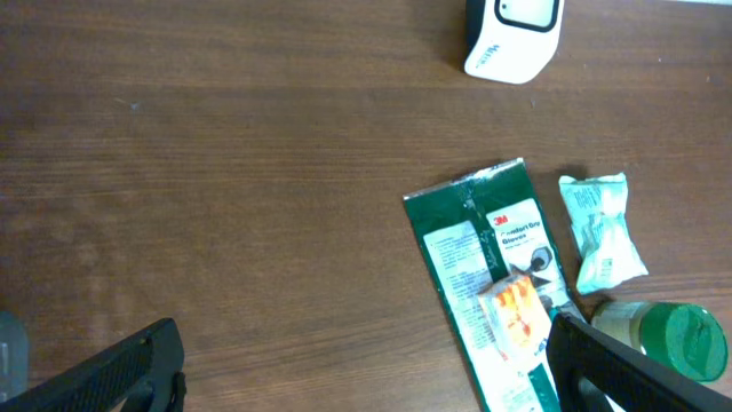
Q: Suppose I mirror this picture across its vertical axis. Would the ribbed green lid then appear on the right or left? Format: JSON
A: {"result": "left"}
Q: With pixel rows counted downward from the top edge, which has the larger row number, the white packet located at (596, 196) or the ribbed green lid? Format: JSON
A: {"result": "the ribbed green lid"}
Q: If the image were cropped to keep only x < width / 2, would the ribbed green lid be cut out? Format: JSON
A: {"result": "yes"}
